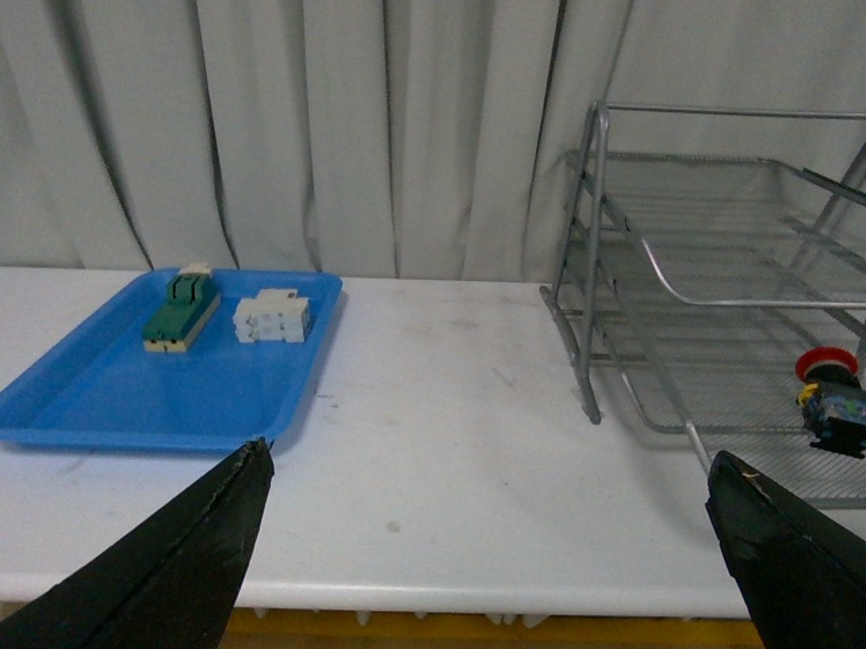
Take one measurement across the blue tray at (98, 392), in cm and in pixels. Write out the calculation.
Real size ≈ 27.4 cm
Opposite edges: (43, 355), (314, 363)
Apparent size = sqrt((314 - 43)^2 + (363 - 355)^2) = 271 px
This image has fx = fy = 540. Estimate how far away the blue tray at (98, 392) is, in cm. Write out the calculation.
Distance = focal length * real size / apparent size = 540 * 27.4 / 271 = 54.6 cm
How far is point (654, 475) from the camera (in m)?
0.459
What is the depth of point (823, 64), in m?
0.613
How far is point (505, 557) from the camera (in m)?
0.388
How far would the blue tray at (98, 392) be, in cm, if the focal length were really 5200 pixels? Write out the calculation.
Distance = focal length * real size / apparent size = 5200 * 27.4 / 271 = 525.8 cm
